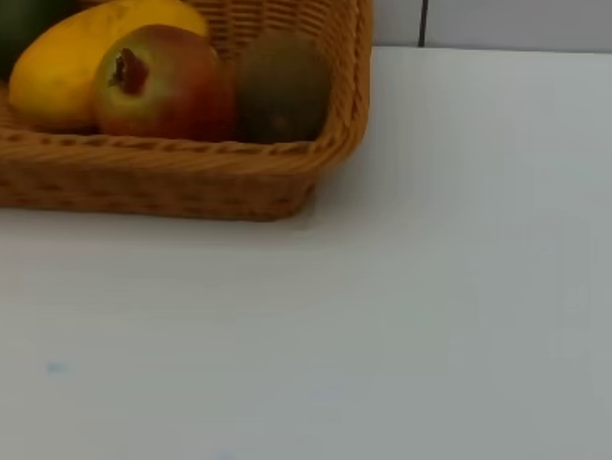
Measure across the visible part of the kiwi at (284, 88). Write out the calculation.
Actual span ≈ 5.3 cm
Edges: (238, 88), (330, 88)
Apparent span = 330 - 238 = 92 px
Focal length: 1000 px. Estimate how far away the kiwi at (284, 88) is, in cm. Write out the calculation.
Depth = focal length × actual span / apparent span = 1000 × 5.3 / 92 = 57.6 cm
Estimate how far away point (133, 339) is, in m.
0.497
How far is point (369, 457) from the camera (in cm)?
45.2
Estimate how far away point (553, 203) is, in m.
0.575
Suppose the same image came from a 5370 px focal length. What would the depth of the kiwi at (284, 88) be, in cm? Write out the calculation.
Depth = focal length × actual span / apparent span = 5370 × 5.3 / 92 = 309.4 cm
